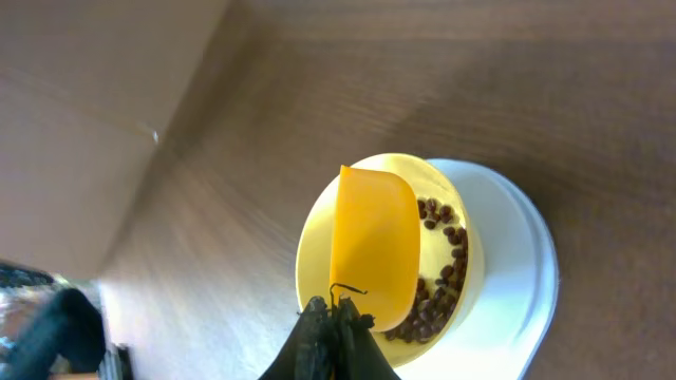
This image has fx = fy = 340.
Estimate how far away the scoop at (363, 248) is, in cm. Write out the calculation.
Real size ≈ 3.3 cm
Opposite edges: (331, 246), (419, 253)
Size in pixels = √((419 − 331)² + (253 − 246)²) = 88 px
Depth = focal length × real size ÷ size in pixels = 340 × 3.3 ÷ 88 = 12.8 cm
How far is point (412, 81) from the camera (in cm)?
33.3
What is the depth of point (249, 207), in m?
0.464
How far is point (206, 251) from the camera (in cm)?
50.6
